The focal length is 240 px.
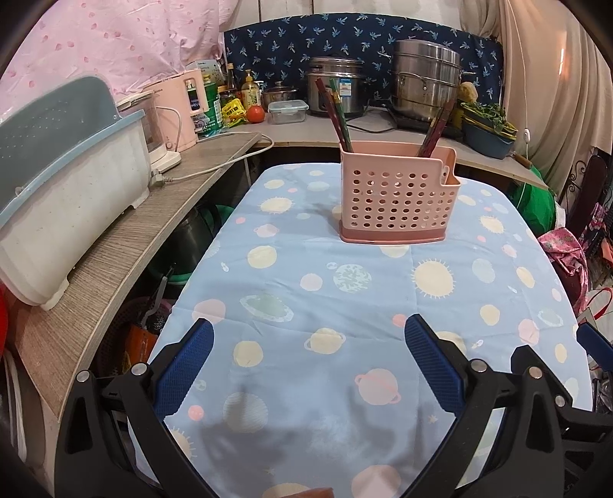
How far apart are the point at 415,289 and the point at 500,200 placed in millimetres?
432

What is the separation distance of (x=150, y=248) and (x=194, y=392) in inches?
8.26

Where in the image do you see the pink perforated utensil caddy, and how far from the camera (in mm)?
(398, 199), 309 mm

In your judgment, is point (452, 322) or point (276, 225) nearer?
point (452, 322)

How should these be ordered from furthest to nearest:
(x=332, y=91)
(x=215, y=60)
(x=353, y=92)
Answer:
1. (x=215, y=60)
2. (x=353, y=92)
3. (x=332, y=91)

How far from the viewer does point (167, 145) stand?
56.2 centimetres

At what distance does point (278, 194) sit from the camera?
0.491m

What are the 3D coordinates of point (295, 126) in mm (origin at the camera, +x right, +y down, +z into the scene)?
(-40, -437, 765)

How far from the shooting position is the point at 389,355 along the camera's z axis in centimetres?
23.3

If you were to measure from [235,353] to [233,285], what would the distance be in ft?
0.338

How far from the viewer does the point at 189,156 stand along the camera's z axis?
553mm

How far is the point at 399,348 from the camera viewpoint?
0.780 ft

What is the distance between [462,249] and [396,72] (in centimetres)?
72.7

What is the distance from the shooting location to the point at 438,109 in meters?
0.652

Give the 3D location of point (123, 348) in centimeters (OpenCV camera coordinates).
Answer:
(-39.2, 21.3, 35.5)

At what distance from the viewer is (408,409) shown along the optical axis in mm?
184

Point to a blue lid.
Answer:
(61, 131)

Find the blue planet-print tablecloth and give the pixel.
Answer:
(345, 306)

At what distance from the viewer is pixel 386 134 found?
687mm

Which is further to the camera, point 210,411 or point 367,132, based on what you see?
point 367,132

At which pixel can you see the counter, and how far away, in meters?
(373, 125), 0.768 meters
